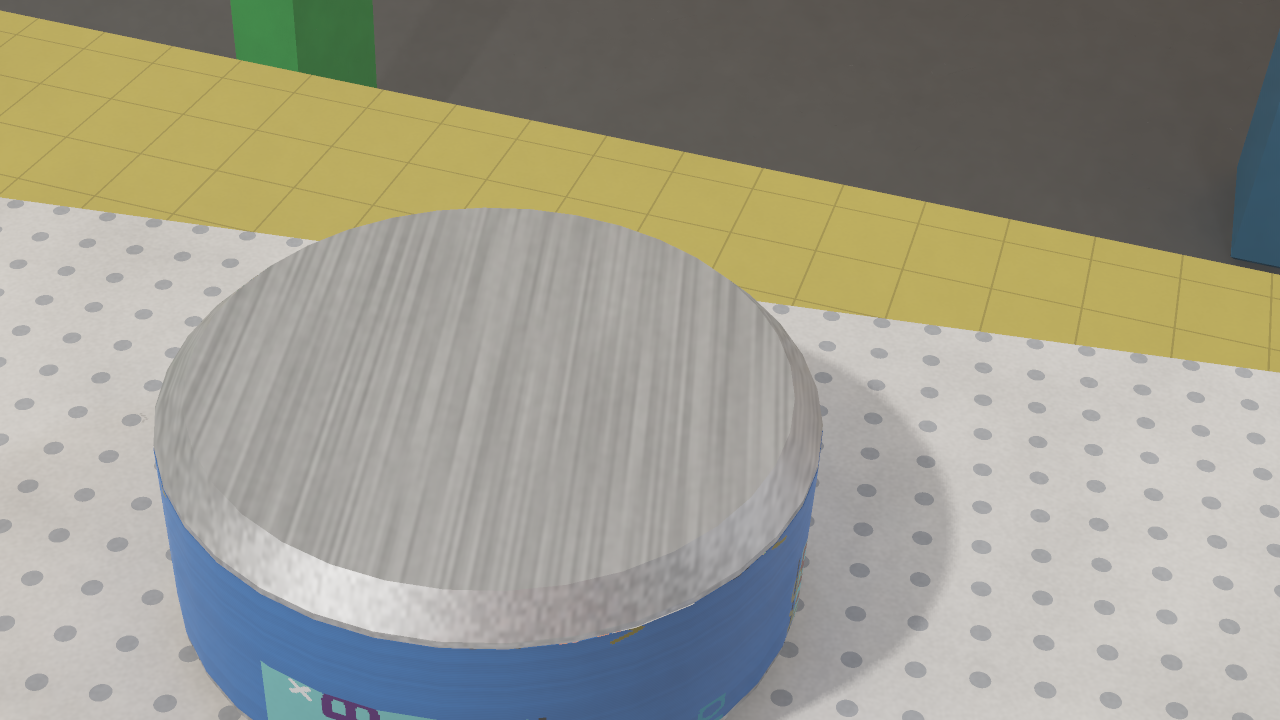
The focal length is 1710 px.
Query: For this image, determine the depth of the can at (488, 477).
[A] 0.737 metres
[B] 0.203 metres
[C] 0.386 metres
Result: B
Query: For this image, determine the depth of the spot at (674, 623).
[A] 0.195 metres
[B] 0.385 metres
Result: A
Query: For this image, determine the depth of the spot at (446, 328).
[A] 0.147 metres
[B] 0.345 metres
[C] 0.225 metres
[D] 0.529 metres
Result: C
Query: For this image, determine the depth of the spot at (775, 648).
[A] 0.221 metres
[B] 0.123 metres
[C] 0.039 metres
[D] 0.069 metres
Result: A
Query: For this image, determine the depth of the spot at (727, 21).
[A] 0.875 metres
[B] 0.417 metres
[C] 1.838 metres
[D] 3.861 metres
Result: C
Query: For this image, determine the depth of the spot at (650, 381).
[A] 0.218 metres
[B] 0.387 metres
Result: A
